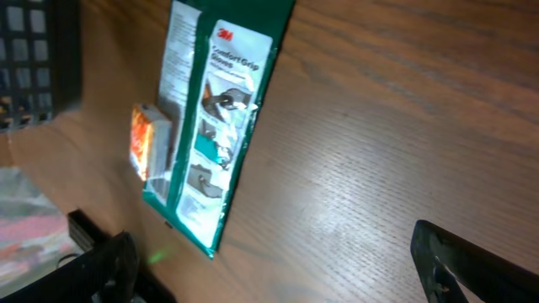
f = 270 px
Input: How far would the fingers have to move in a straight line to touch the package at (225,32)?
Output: The package at (225,32) is 0.205m away.
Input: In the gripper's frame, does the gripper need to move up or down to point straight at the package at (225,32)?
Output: It's up in the gripper's frame.
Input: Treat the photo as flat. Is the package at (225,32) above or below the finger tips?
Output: The package at (225,32) appears above the finger tips in the photo.
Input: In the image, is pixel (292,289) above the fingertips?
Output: No.
